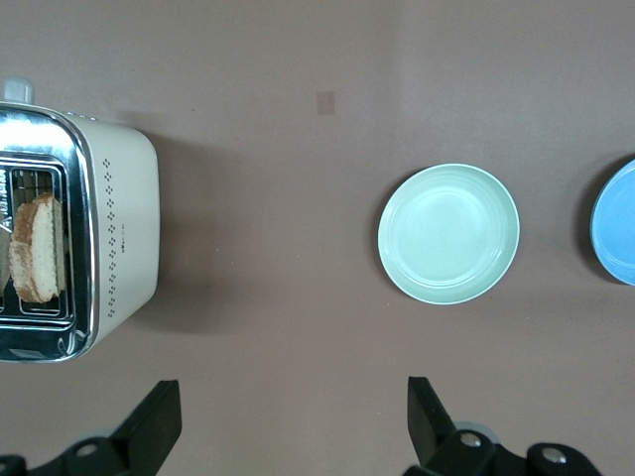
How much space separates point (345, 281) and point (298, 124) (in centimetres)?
23.0

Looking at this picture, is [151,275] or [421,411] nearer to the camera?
[421,411]

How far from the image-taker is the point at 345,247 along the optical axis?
551 millimetres

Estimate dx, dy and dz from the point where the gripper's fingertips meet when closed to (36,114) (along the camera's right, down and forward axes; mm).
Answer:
(-240, -175, 171)

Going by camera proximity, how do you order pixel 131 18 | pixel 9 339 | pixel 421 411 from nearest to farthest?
pixel 421 411 < pixel 9 339 < pixel 131 18

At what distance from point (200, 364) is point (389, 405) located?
299 mm

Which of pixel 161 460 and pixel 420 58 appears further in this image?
pixel 420 58

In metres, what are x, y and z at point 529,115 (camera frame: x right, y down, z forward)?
(0.287, -0.175, 0.525)

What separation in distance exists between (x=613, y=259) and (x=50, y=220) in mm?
705

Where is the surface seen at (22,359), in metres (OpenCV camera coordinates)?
(-0.296, 0.116, 0.378)

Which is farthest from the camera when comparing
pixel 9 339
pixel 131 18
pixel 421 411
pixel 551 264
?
pixel 551 264

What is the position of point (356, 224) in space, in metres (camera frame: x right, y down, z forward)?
(0.051, -0.025, 0.546)

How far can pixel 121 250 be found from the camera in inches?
16.17

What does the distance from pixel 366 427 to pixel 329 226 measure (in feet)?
1.083

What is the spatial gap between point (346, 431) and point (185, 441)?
25.7 centimetres

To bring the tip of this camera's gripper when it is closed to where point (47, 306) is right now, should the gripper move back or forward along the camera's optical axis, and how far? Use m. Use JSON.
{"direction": "forward", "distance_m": 0.205}

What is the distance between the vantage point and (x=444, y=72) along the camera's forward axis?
51.0cm

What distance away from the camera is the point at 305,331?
57.4cm

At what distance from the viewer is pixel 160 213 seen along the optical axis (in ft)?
1.748

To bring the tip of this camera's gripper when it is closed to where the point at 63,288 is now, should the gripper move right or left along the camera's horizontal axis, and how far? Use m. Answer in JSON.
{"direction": "left", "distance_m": 0.235}

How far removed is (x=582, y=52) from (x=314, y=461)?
2.357ft

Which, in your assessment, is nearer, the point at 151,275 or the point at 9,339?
the point at 9,339

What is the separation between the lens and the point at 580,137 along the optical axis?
20.96 inches

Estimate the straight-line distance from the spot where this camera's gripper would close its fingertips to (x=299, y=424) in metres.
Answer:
0.496

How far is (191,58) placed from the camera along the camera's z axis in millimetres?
495

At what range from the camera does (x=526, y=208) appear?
1.802 ft

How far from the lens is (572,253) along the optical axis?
1.851 ft
